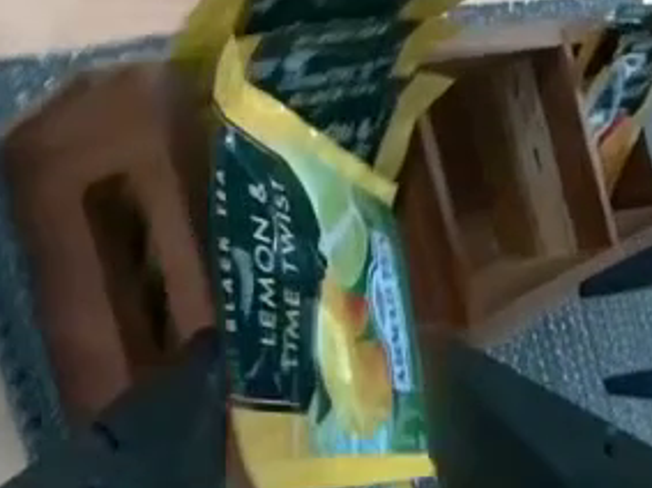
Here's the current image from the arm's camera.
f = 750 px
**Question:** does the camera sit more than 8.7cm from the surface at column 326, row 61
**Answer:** yes

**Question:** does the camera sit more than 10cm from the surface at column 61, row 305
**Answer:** yes

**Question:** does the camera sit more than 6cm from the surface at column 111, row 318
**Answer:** yes

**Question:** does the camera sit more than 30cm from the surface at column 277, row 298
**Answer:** no

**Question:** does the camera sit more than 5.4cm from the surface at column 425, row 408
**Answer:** yes

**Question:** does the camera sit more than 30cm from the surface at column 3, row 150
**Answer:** no

